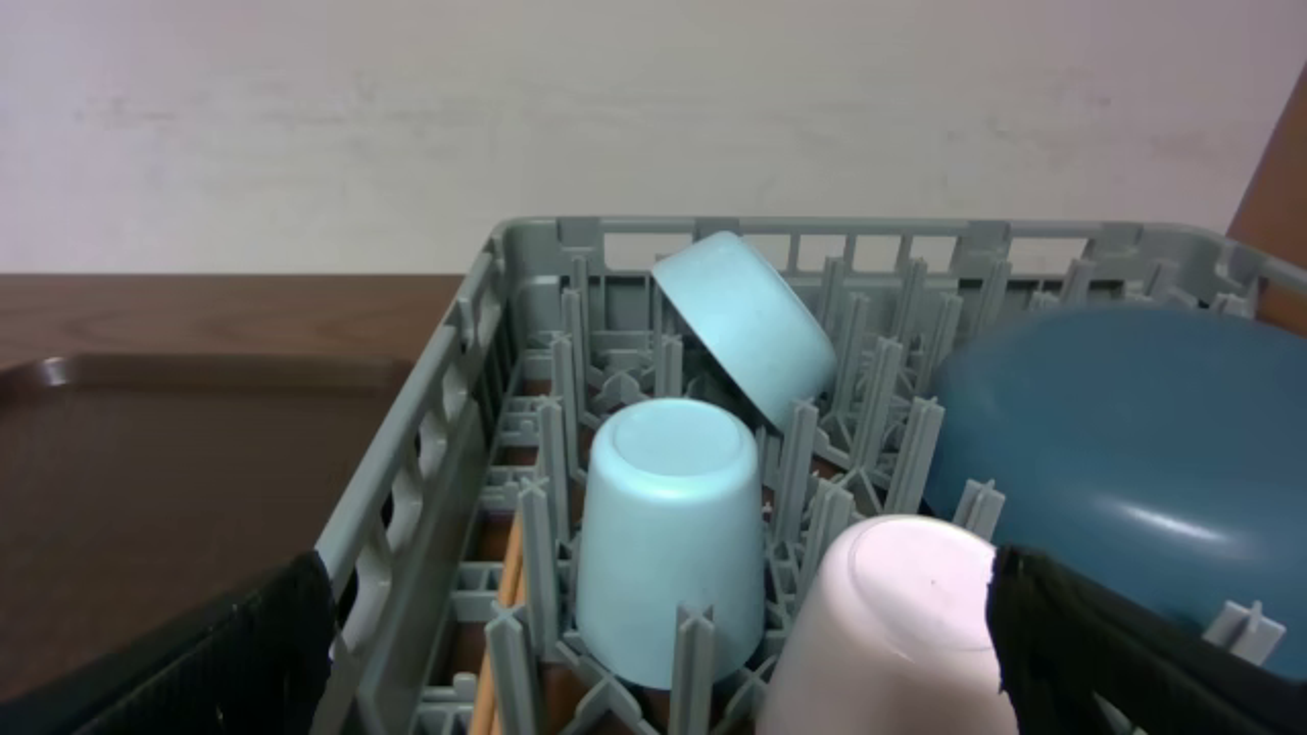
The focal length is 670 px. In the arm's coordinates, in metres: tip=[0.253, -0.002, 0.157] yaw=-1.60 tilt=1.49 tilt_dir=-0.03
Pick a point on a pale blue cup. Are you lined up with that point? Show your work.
Pale blue cup: pixel (674, 488)
Spot straight below the gripper: below the picture
Error right in the picture ~ 0.007 m
Error up in the picture ~ 0.094 m
Picture right, in the arm's axes = (cos(yaw), sin(yaw)) = (cos(-1.60), sin(-1.60)) = (-0.029, -1.000)
Picture up, in the arm's axes = (-sin(yaw), cos(yaw)) = (1.000, -0.029)
Move = error right * picture right + error up * picture up = 0.007 * (-0.029, -1.000) + 0.094 * (1.000, -0.029) = (0.094, -0.010) m
New position = tip + move = (0.253, -0.002) + (0.094, -0.010) = (0.347, -0.012) m
Distance to move = sqrt(0.094**2 + (-0.010)**2) = 0.095 m
Lined up (within 0.02 m)? 0.095 >= 0.02, so no
